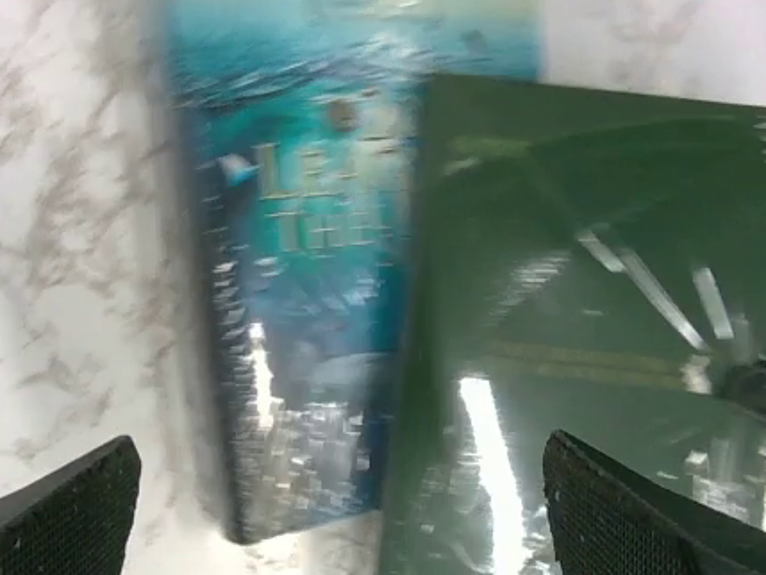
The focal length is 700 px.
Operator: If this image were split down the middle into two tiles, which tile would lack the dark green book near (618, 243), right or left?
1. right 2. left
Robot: 2.
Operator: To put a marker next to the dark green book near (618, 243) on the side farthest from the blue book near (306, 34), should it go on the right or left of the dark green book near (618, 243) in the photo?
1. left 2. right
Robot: 2.
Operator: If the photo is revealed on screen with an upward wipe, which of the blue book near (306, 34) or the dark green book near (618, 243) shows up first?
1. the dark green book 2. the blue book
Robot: 1.
